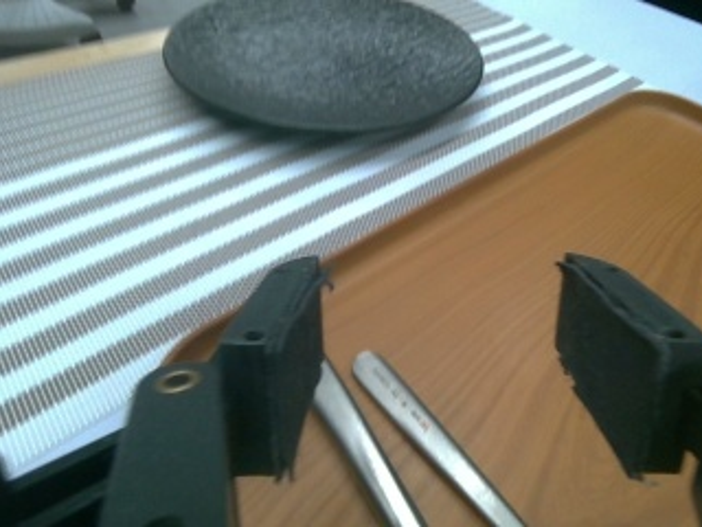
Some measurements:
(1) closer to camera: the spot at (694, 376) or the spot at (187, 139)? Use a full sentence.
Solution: Between the spot at (694, 376) and the spot at (187, 139), the one more in the foreground is the spot at (694, 376).
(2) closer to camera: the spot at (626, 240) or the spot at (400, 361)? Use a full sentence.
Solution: Between the spot at (626, 240) and the spot at (400, 361), the one more in the foreground is the spot at (400, 361).
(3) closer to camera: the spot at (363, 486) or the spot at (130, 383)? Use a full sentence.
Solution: Between the spot at (363, 486) and the spot at (130, 383), the one more in the foreground is the spot at (363, 486).
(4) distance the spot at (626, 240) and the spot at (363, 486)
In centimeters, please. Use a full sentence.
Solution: The direct distance between the spot at (626, 240) and the spot at (363, 486) works out to 17.8 centimeters.
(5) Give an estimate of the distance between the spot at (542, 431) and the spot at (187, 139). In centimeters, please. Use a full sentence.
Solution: The direct distance between the spot at (542, 431) and the spot at (187, 139) works out to 23.8 centimeters.
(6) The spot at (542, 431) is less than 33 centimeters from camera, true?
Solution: yep
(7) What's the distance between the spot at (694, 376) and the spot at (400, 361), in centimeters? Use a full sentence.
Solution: The direct distance between the spot at (694, 376) and the spot at (400, 361) works out to 12.2 centimeters.
